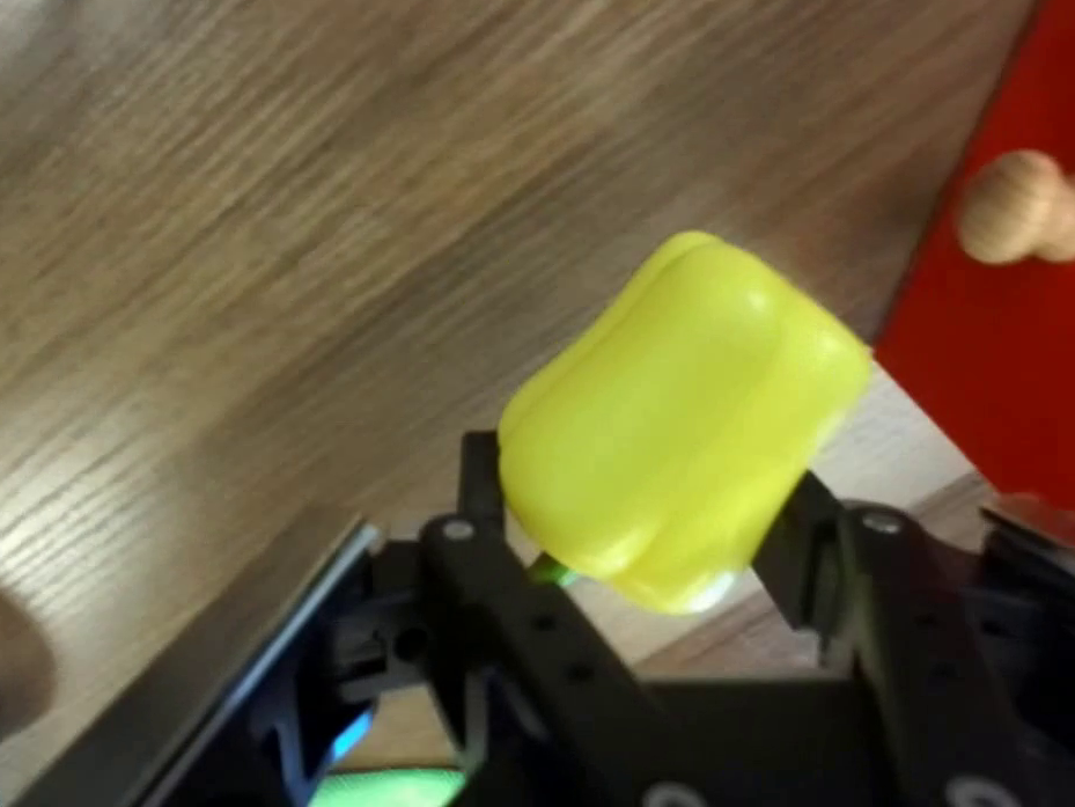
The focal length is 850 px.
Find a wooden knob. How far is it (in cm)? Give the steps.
Location: (1032, 206)
Edge pixels: (1031, 149), (1036, 258)
Apparent size = sqrt((1036 - 1031)**2 + (258 - 149)**2) = 109 px
Real size ~ 2.2 cm
Depth = focal length * real size / apparent size = 850 * 2.2 / 109 = 17.2 cm
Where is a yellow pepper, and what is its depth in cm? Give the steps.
Location: (679, 426)
Edge pixels: (561, 352), (777, 515)
Apparent size = sqrt((777 - 561)**2 + (515 - 352)**2) = 271 px
Real size ~ 4.8 cm
Depth = focal length * real size / apparent size = 850 * 4.8 / 271 = 15.1 cm
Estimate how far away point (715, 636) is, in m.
0.308
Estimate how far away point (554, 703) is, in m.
0.083
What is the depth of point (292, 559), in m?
0.114
